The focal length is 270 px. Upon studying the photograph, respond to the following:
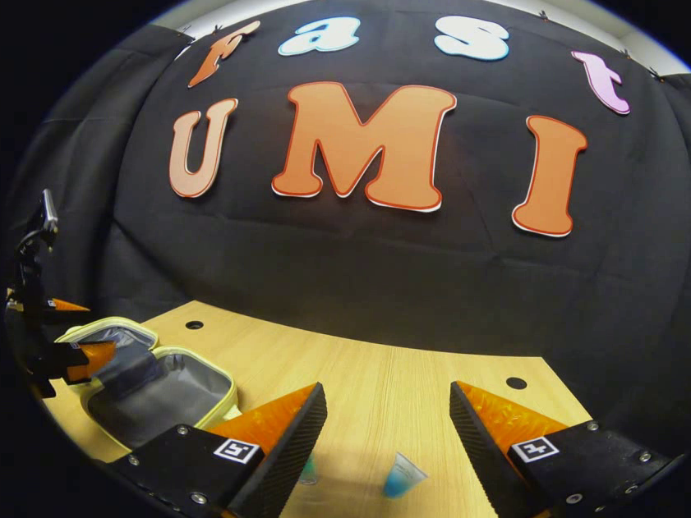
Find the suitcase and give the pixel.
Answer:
(168, 386)

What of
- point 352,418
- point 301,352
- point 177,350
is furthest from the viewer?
point 301,352

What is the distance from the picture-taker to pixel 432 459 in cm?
25.8

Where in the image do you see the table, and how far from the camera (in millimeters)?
(366, 378), 472 millimeters

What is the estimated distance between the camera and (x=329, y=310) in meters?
0.603

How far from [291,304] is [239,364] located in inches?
8.29

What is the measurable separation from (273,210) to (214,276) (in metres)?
0.278

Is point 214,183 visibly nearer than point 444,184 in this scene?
No

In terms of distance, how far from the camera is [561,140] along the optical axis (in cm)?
35.2

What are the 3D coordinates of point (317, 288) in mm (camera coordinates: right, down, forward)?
(-64, 75, 589)

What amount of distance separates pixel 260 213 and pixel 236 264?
166 mm

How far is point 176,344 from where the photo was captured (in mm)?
511

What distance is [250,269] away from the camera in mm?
619

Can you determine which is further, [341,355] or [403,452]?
[341,355]

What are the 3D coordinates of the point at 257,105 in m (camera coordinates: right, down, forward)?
(-0.224, -0.410, 0.501)

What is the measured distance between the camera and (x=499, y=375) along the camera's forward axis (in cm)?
45.9

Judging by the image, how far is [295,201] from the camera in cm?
53.5

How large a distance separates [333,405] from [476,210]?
485 millimetres

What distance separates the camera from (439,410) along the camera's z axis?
0.371m
